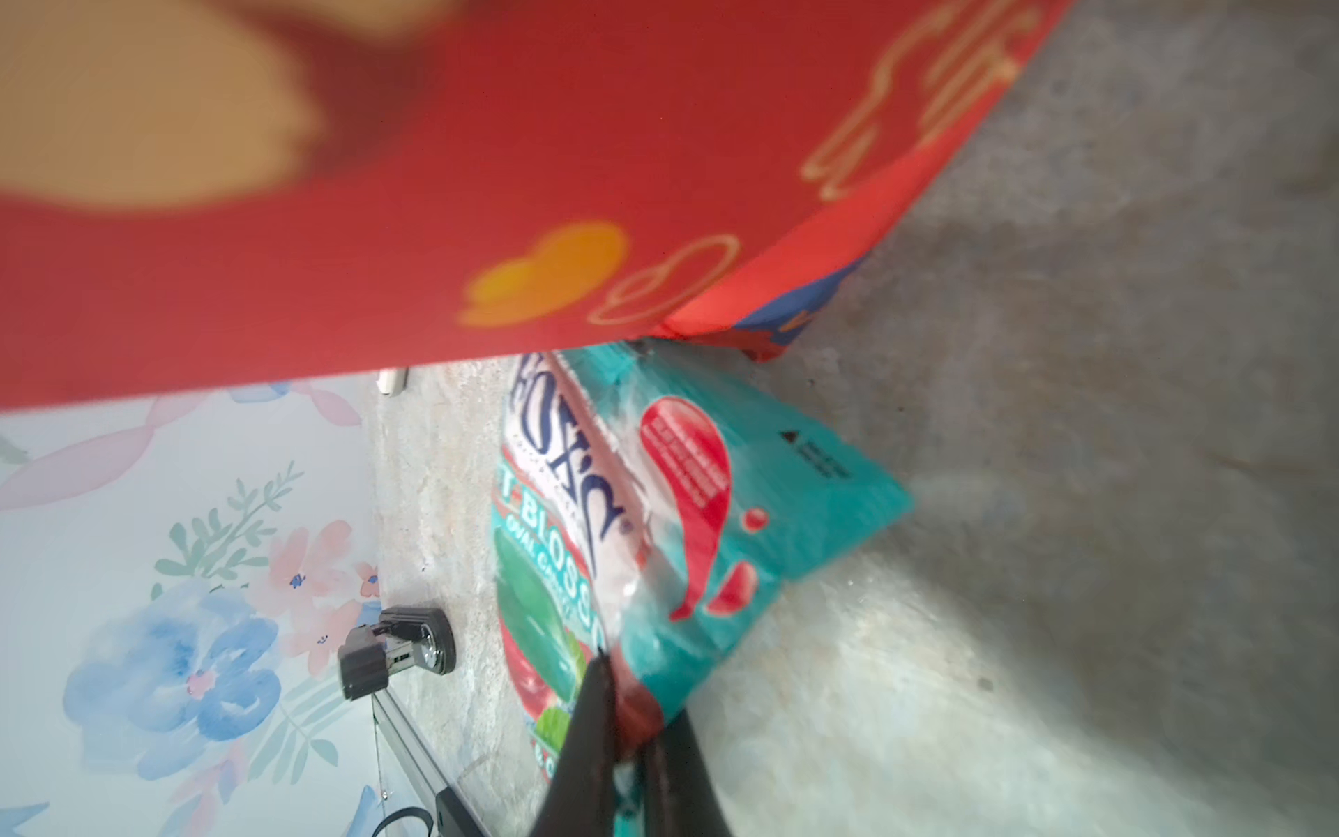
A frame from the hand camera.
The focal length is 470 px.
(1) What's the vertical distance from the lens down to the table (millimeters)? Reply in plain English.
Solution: It's 114 mm up.
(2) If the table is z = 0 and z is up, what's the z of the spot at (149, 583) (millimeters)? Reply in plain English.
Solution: It's 154 mm up.
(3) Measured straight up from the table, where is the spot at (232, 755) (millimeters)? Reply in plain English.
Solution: It's 119 mm up.
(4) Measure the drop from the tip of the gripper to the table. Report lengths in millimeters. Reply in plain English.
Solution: The tips are 56 mm up.
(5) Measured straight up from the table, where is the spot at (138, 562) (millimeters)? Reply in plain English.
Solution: Its height is 158 mm.
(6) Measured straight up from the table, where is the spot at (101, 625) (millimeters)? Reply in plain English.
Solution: Its height is 184 mm.
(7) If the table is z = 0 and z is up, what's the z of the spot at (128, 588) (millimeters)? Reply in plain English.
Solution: It's 167 mm up.
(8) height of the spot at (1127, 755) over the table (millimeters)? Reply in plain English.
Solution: Its height is 0 mm.
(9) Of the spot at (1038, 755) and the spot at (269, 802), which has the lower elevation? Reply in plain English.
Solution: The spot at (1038, 755) is lower.
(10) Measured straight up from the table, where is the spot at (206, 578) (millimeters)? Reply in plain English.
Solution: Its height is 119 mm.
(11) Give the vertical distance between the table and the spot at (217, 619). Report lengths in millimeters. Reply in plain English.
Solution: It's 116 mm up.
